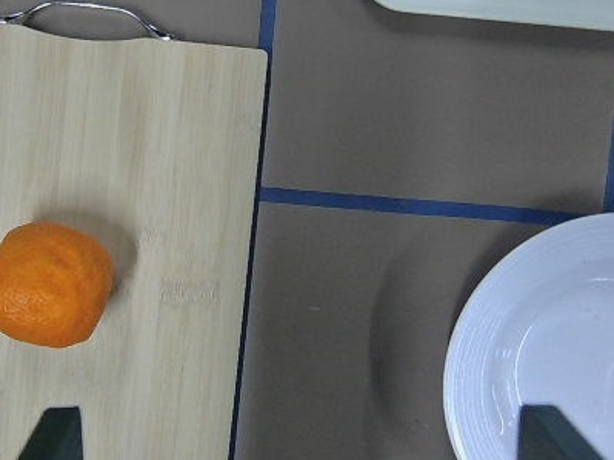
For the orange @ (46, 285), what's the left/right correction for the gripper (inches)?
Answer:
left by 4.8 inches
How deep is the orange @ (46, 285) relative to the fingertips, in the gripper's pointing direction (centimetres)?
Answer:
24.2 centimetres
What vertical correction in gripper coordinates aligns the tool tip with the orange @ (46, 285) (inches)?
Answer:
down by 1.4 inches
